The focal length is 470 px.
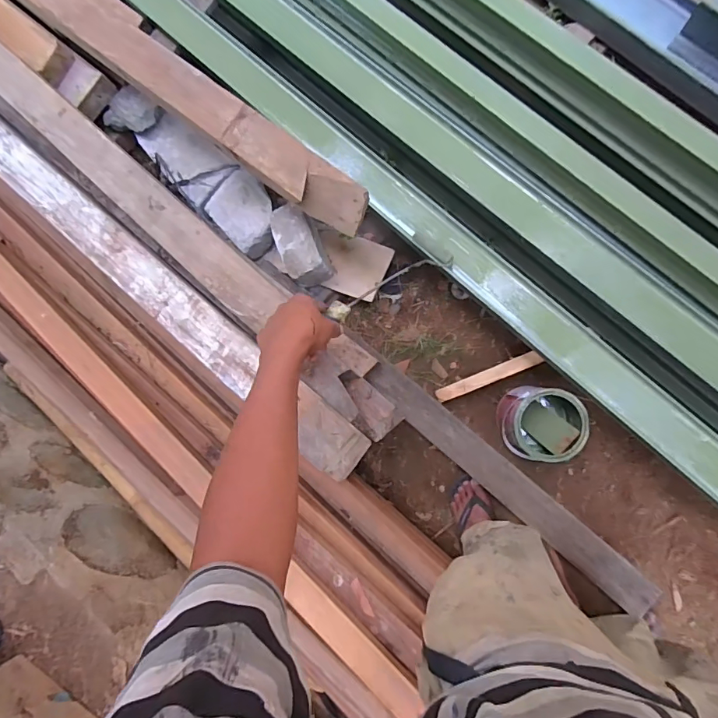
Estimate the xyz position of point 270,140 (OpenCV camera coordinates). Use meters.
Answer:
(-0.188, -0.464, 0.990)

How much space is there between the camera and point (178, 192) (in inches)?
54.43

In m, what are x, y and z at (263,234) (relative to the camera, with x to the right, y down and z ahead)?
(-0.271, -0.353, 1.326)

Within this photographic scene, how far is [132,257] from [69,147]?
0.341 m

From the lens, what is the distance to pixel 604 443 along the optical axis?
4.017 ft

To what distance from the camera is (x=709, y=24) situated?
111.0 cm

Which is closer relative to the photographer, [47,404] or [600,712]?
[600,712]

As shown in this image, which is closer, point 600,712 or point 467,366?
point 600,712

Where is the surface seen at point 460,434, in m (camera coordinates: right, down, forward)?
(0.258, 0.193, 1.185)

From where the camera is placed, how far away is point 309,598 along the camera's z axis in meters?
1.039

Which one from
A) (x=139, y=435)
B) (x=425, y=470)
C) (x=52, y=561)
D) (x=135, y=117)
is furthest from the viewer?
(x=135, y=117)

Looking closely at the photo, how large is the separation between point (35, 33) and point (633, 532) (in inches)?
85.64

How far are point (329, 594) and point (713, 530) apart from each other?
956 mm

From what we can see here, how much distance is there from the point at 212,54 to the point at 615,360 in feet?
4.475

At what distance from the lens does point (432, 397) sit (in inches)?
49.08

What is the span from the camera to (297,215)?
1.206 m

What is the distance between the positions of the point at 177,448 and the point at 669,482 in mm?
1236

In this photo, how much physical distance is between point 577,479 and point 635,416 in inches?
12.75

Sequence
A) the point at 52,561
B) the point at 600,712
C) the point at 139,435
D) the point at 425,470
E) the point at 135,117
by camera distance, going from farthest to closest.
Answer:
the point at 135,117, the point at 425,470, the point at 139,435, the point at 52,561, the point at 600,712

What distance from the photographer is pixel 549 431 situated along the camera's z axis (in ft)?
3.763

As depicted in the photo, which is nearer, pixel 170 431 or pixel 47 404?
pixel 170 431

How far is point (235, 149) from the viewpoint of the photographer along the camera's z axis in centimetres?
101.3

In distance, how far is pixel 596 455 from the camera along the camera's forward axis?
122.8 cm
